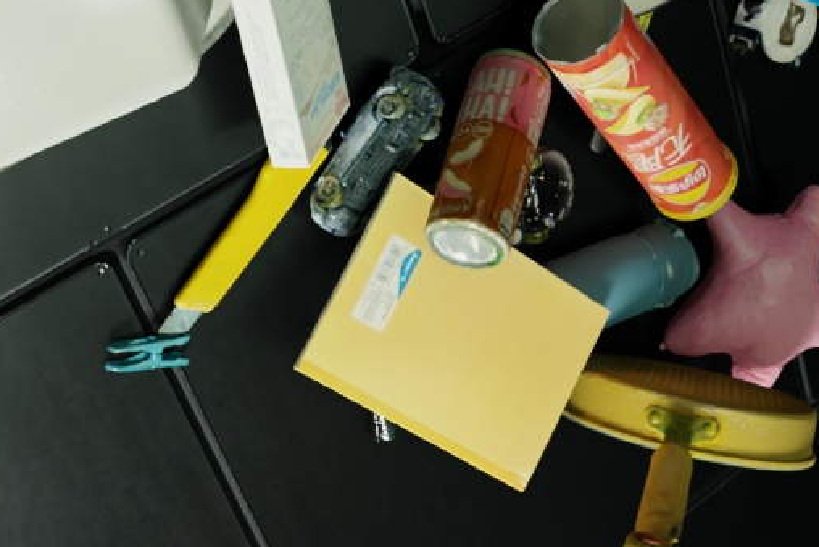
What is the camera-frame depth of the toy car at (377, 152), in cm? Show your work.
Edges: (430, 80), (315, 225)
True size across the line of sight ≈ 12.3 cm
Size in pixels = √((430 - 315)² + (225 - 80)²) = 185 px
Focal length ≈ 1480 px
Distance from the camera = focal length · true size / size in pixels = 1480 · 12.3 / 185 = 98.4 cm
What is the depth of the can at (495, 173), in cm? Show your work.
Edges: (518, 50), (463, 267)
True size across the line of sight ≈ 14.9 cm
Size in pixels = √((518 - 463)² + (267 - 50)²) = 224 px
Distance from the camera = focal length · true size / size in pixels = 1480 · 14.9 / 224 = 98.4 cm
